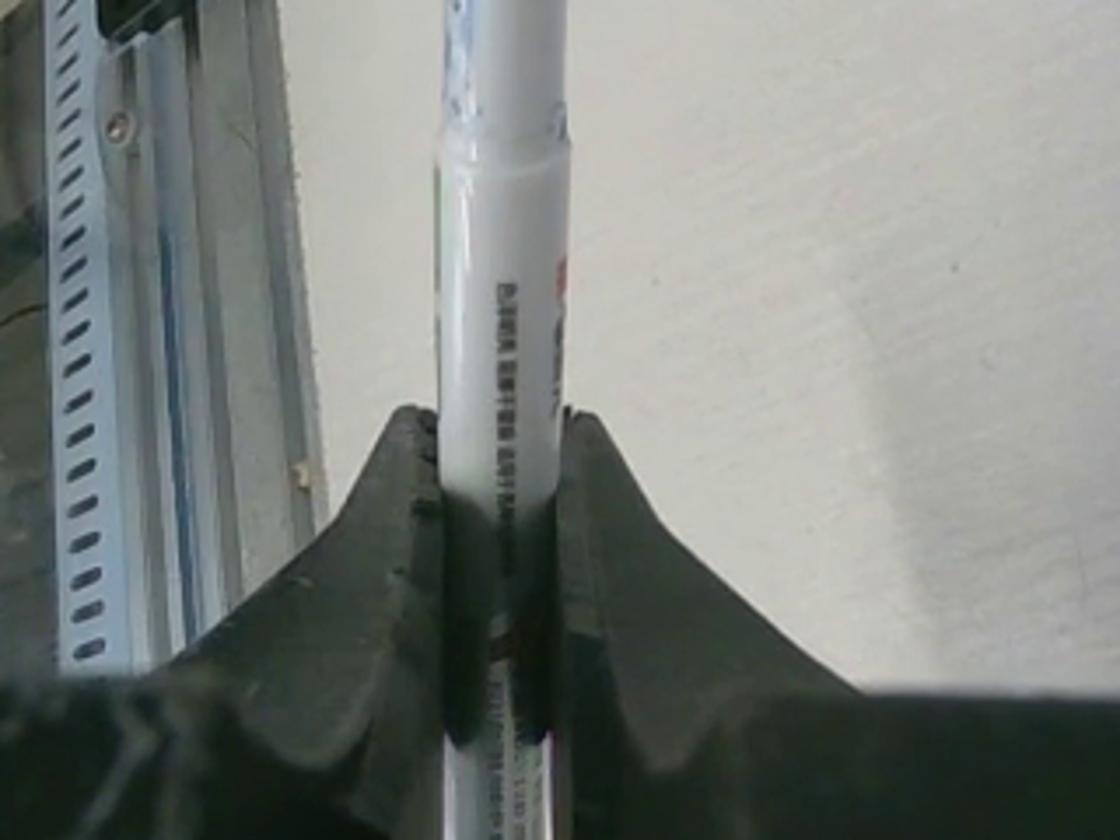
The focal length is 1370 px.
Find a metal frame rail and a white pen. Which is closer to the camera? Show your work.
Metal frame rail: at (99, 306), depth ≈ 42.2 cm
White pen: at (505, 96), depth ≈ 9.9 cm
Depths: 9.9 < 42.2
Closer to the camera: white pen
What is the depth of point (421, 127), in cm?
33.9
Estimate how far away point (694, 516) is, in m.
0.27
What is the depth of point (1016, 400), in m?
0.23
